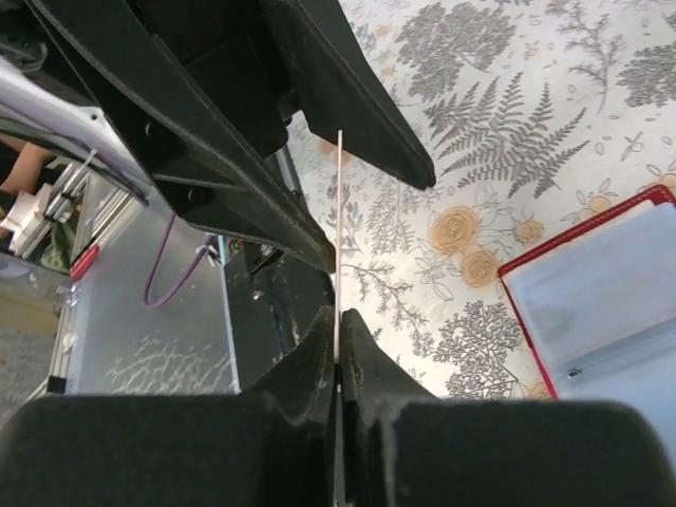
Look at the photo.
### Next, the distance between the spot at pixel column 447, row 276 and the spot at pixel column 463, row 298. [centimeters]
2 centimeters

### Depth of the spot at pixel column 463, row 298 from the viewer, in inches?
12 inches

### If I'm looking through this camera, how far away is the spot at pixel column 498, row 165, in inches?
13 inches

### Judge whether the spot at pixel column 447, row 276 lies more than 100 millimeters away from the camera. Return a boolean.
true

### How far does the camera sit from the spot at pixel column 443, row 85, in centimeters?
41 centimeters

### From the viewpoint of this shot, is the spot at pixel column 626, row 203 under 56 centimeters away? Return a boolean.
true

